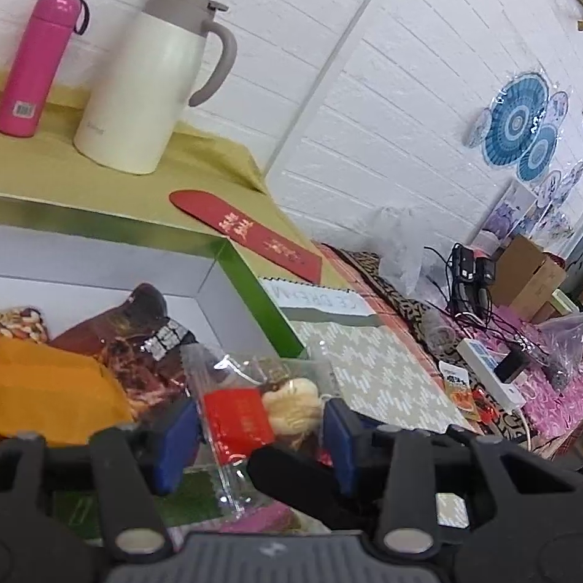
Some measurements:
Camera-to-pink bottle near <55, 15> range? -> roughly 0.431 m
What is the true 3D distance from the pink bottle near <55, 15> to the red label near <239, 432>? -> roughly 0.546 m
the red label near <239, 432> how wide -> roughly 0.020 m
